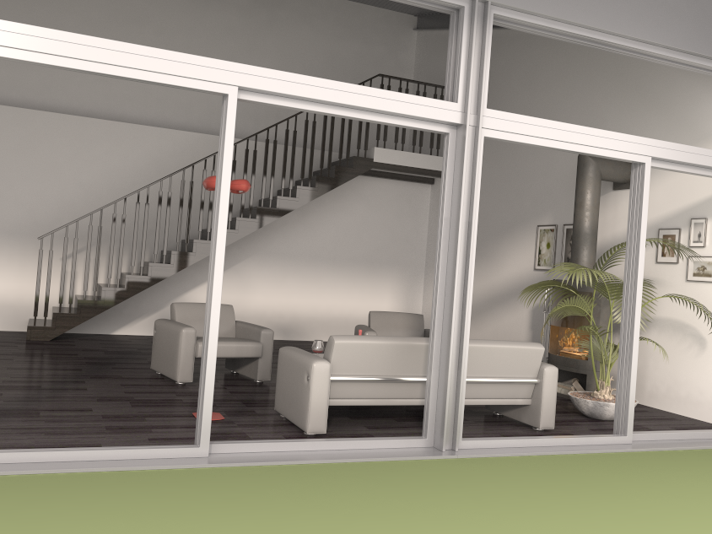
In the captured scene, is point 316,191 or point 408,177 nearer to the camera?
point 316,191

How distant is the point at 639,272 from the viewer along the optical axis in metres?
5.64

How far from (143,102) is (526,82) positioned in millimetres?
5861

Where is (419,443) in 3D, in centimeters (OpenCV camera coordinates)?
(43, 119, 506)

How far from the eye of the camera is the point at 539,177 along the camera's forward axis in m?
9.68

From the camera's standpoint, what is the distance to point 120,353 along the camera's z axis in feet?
28.9

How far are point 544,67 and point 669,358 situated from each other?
4282mm

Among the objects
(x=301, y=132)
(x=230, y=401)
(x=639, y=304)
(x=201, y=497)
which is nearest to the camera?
(x=201, y=497)

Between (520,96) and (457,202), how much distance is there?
575 cm

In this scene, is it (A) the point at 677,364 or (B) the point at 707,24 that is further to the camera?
(A) the point at 677,364

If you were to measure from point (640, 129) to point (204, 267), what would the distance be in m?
6.36

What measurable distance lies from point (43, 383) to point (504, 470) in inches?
161

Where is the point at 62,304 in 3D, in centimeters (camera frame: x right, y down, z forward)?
(-403, 52, 1042)

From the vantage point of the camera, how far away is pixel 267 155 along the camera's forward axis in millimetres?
10431

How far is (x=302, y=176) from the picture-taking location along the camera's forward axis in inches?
418

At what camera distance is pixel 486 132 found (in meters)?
5.10

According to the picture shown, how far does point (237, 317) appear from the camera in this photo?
11.3m

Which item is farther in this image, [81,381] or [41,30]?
[81,381]

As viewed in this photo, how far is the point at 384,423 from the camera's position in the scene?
5.88 m

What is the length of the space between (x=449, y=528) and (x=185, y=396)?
3.41 meters

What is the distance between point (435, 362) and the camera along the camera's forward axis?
509cm

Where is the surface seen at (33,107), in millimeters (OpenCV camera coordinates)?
(-4754, -2353, 11129)

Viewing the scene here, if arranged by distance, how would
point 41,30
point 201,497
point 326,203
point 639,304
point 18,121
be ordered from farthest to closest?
point 326,203 → point 18,121 → point 639,304 → point 41,30 → point 201,497
